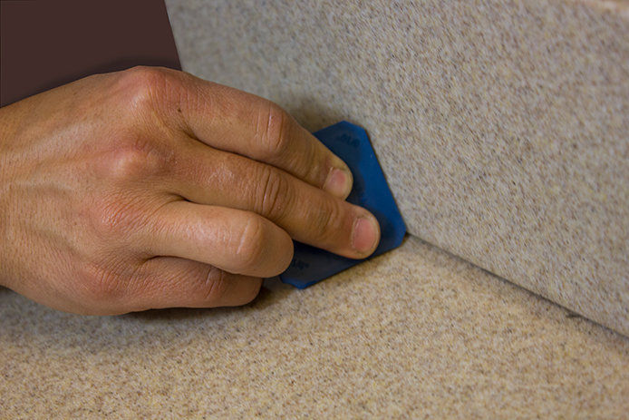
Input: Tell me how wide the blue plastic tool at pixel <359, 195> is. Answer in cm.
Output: I'd put it at 6.0 cm.
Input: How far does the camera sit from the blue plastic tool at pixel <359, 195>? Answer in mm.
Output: Roughly 367 mm from the viewpoint.
